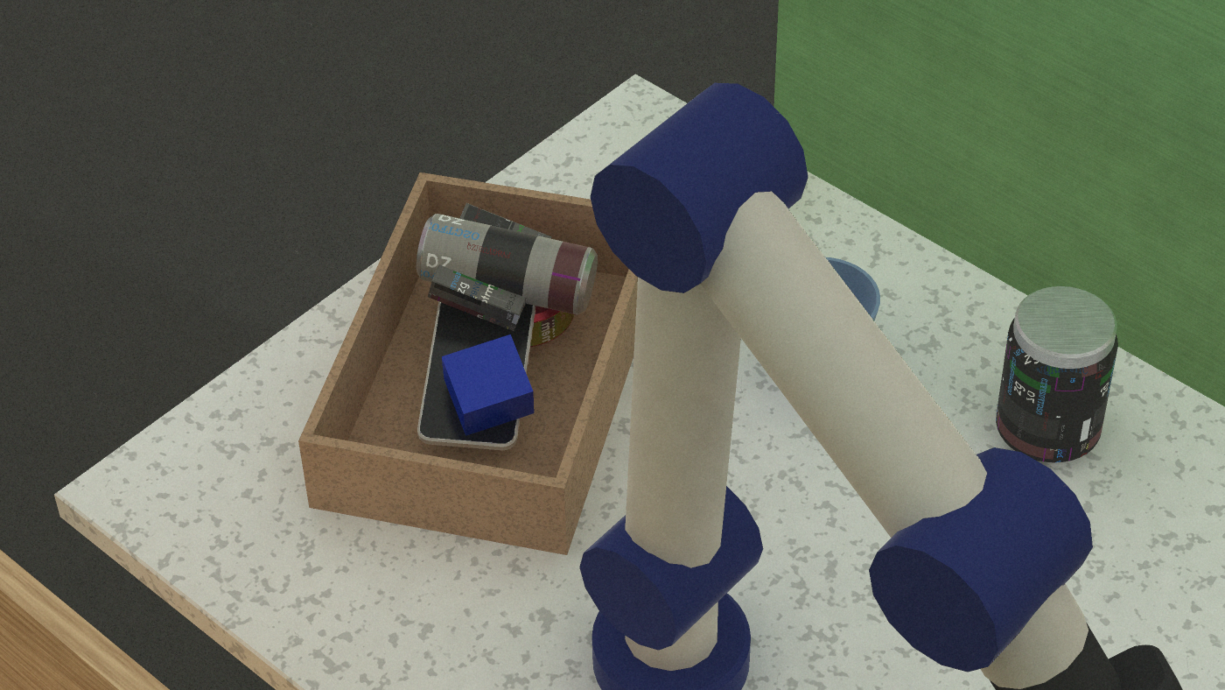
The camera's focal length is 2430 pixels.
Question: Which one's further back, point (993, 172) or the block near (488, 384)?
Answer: Point (993, 172), it's more distant.

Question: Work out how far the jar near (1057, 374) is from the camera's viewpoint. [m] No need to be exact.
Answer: The camera is 1.8 m from the jar near (1057, 374).

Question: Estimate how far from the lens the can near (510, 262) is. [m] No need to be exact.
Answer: The camera is 1.9 m from the can near (510, 262).

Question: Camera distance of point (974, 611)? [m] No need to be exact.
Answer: About 1.3 m.

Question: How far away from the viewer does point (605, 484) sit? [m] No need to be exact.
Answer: That's 1.8 m.

